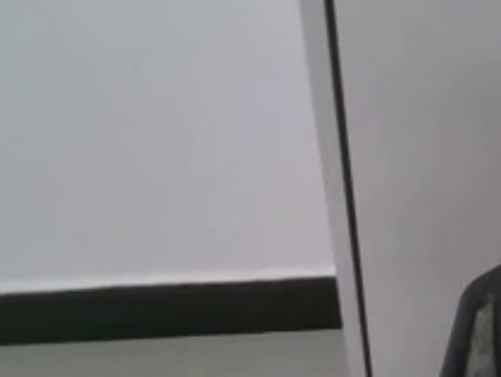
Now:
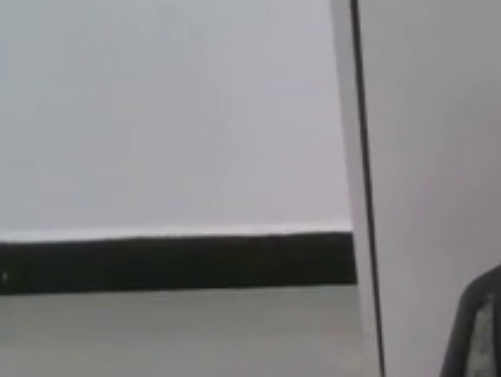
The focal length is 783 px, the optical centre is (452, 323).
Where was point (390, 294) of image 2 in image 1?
[381, 375]
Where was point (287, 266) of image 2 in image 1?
[275, 312]
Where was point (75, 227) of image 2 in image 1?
[46, 276]
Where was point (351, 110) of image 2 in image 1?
[333, 190]
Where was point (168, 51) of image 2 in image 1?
[139, 92]
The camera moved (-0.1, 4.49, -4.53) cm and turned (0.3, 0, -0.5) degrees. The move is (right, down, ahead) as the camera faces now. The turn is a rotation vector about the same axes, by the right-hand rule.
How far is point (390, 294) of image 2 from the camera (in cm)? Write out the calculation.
Match in image 1: (381, 375)
Lens distortion: small
Without the rotation = (381, 375) rotated by (-0.3, 0, 0.5) degrees = (381, 378)
Parallax in y = 378 - 294 = 84 px
Pixels from centre = 378 - 323 = 55 px
Depth = (focal length · move down - pixels from centre · move ahead) / parallax = (783 · 4.49 - 55 · (-4.53)) / 84 = (3515.67 - (-249.15)) / 84 = 3764.82 / 84 = 44.8 cm
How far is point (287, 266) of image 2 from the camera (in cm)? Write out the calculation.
Match in image 1: (275, 312)
Lens distortion: small
Without the rotation = (275, 312) rotated by (-0.3, 0, 0.5) degrees = (275, 315)
Parallax in y = 315 - 266 = 49 px
Pixels from centre = 315 - 323 = -8 px
Depth = (focal length · move down - pixels from centre · move ahead) / parallax = (783 · 4.49 - (-8) · (-4.53)) / 49 = (3515.67 - 36.24) / 49 = 3479.43 / 49 = 71.0 cm
